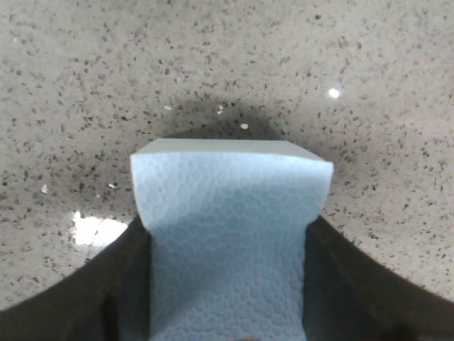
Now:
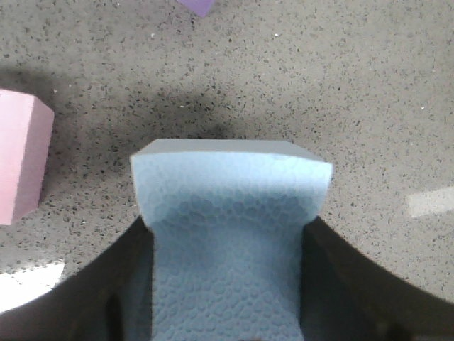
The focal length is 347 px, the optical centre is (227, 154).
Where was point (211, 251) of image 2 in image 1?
moved
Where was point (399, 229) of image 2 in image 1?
out of view
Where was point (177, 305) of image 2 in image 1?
moved
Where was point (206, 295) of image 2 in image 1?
moved
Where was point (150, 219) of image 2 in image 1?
moved
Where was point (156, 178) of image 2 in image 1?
moved
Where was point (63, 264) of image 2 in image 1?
out of view
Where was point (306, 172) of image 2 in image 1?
moved
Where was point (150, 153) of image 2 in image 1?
moved
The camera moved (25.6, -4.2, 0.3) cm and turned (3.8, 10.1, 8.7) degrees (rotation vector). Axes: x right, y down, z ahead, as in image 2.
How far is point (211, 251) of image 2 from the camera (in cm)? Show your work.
Same point in image 1: it moved, so can't triangulate
Estimated depth ≈ 10.5 cm
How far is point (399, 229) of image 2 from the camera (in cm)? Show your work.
Same point in image 1: out of view, so can't triangulate
Estimated depth ≈ 29.5 cm
